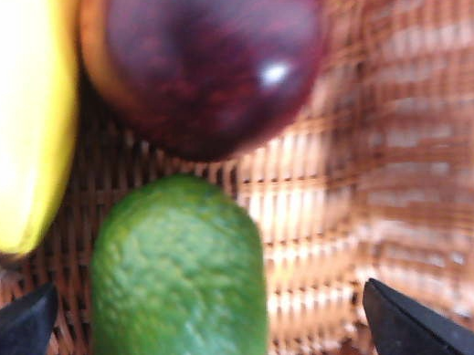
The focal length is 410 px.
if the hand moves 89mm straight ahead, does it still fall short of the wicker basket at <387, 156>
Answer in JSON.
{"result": false}
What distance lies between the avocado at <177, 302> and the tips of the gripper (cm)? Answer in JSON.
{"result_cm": 2.3}
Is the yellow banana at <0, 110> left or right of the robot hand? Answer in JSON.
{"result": "left"}
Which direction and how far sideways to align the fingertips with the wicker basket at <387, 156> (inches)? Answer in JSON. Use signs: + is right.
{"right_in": 2.5}
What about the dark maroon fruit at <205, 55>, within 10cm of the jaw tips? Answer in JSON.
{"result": true}
